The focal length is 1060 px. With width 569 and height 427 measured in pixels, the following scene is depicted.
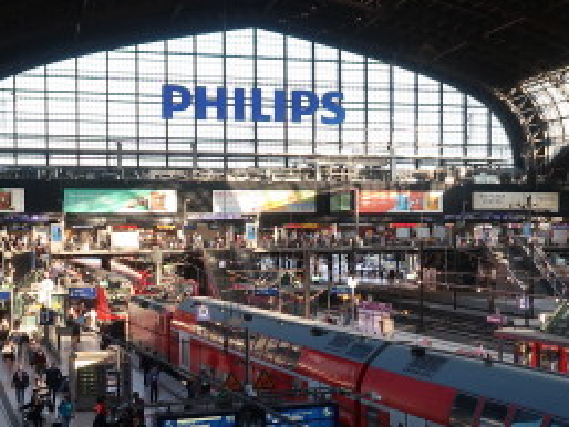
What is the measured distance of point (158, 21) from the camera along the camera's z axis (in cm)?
6603

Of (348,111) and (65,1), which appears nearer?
(65,1)

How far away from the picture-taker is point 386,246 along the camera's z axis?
192 feet

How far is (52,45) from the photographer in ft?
217

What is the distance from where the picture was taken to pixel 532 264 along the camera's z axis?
57434mm

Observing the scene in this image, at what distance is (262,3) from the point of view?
66.2m

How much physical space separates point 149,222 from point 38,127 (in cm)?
1201

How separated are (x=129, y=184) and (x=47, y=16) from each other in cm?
1007

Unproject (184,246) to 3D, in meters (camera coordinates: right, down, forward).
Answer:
(-5.20, 1.80, 57.98)

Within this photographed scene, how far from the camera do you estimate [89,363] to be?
30.3 meters

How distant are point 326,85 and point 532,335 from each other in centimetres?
4837

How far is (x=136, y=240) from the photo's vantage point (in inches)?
2550

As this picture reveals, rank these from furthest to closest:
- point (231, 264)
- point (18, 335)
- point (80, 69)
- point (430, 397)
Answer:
1. point (80, 69)
2. point (231, 264)
3. point (18, 335)
4. point (430, 397)

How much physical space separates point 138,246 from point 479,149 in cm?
2657

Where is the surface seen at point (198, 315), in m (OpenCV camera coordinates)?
(-2.62, 3.17, 33.57)

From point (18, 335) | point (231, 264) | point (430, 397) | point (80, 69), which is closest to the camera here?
point (430, 397)

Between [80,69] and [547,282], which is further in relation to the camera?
[80,69]

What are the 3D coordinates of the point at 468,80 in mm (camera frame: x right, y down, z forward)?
(13083, -9515, 74948)

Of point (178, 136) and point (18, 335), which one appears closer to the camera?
point (18, 335)

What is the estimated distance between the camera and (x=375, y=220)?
64.2 metres

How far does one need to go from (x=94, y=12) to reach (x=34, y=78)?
13.7 m

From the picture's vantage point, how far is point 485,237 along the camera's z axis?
210 feet

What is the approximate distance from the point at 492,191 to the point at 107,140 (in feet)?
80.8
